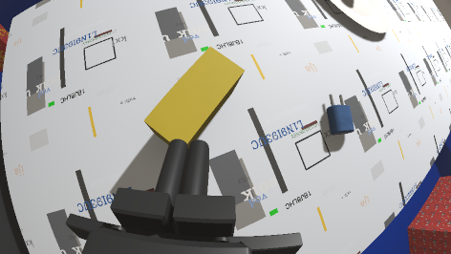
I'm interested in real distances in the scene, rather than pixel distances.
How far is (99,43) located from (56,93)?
8.7 cm

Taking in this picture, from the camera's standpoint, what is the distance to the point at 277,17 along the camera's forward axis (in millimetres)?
281

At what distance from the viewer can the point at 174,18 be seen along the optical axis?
249 mm

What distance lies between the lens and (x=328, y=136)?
0.823 feet

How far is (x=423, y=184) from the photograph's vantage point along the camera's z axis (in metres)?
1.100

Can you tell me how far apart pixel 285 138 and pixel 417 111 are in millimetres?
359

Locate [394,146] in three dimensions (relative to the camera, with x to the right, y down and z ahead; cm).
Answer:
(29.5, 3.8, 27.5)

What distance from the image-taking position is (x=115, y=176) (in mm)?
196

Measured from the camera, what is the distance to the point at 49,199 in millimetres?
171

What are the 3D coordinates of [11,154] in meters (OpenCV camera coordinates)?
(-0.283, 0.043, 0.168)

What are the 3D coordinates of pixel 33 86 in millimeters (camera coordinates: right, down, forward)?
(-264, -51, 192)

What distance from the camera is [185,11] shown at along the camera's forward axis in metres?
0.254

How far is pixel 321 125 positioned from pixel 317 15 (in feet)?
0.674

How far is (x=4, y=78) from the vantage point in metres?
0.181

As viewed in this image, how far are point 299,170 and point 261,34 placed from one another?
0.188 m

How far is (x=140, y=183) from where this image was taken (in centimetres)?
19.9

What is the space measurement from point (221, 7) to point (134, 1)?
0.132 metres
